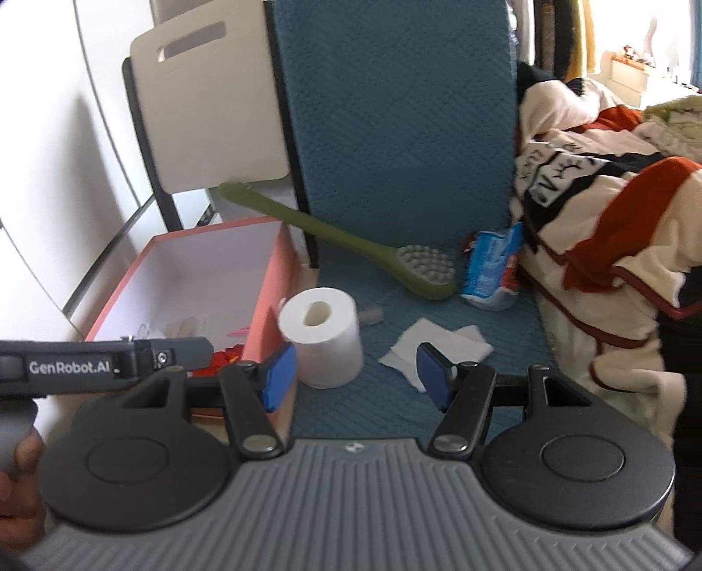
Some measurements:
Input: Depth reading at the pink box near (267,298), in cm? Format: JSON
Output: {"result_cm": 41.9}
Input: Depth reading at the green long-handled brush near (351,241), in cm? Format: JSON
Output: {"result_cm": 51.7}
Input: Depth reading at the spot at (576,170), in cm? Format: JSON
Output: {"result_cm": 36.5}
Input: Depth reading at the white toilet roll near (322,334), in cm? Format: JSON
Output: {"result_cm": 36.0}
Input: Depth reading at the blue tissue pack near (493,268), in cm? Format: JSON
Output: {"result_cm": 48.7}
Input: Depth reading at the spot at (317,180), in cm? Format: JSON
Output: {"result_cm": 50.3}
Input: I want to know how far the spot at (313,63) is from the camera. Answer in cm. Format: JSON
Output: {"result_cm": 39.8}
